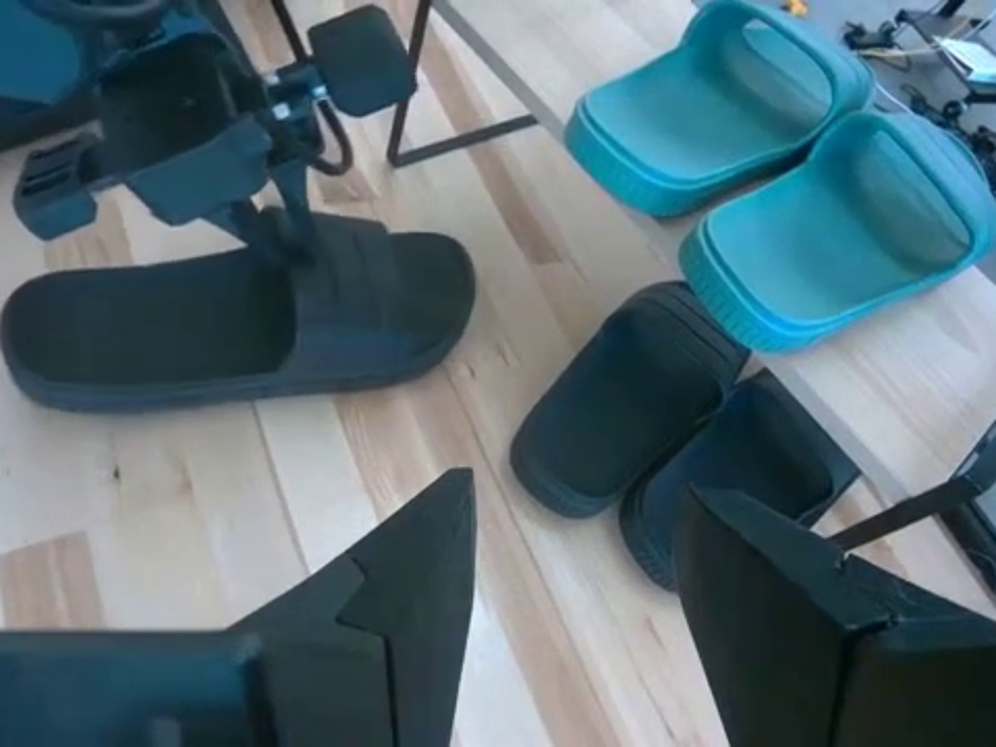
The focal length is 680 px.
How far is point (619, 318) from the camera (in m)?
0.472
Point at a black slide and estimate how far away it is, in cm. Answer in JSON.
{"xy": [629, 401], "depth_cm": 44.0}
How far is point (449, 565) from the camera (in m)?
0.079
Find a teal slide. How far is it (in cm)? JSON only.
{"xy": [689, 127], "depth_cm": 36.0}
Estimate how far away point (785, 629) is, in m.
0.069
